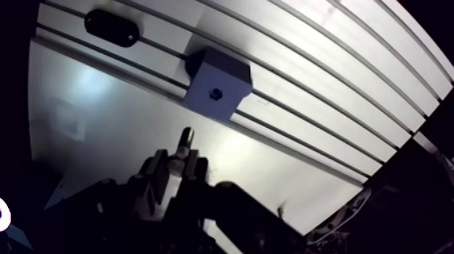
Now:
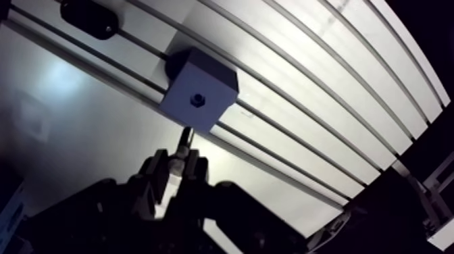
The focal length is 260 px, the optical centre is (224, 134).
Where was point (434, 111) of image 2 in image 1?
[443, 88]
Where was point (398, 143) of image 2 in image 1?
[411, 121]
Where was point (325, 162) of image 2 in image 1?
[340, 142]
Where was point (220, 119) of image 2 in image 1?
[238, 107]
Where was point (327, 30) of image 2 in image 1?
[328, 20]
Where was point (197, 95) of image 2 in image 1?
[215, 89]
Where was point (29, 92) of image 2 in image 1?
[63, 98]
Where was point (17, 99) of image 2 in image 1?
[53, 105]
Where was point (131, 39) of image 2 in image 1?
[152, 44]
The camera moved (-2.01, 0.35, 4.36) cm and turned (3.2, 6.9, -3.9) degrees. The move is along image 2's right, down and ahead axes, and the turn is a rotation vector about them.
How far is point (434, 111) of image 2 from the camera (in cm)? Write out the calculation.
In image 1: (443, 88)
Lens distortion: too large to triangulate
Depth by eye ~ 39.8 cm
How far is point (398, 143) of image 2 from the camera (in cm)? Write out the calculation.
In image 1: (411, 121)
Lens distortion: too large to triangulate
Depth by eye ~ 44.3 cm
